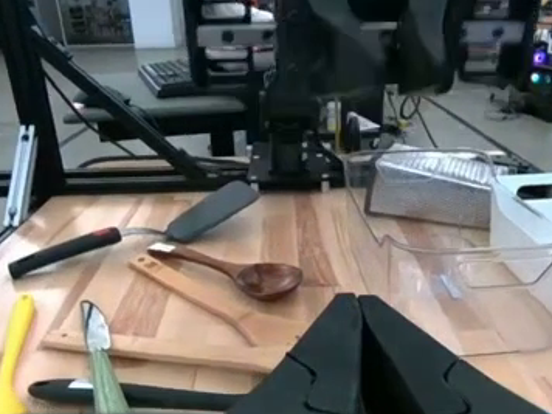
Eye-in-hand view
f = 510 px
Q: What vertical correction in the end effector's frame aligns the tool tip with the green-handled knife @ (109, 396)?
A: 16.6cm down.
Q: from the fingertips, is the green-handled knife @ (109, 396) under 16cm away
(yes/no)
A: No.
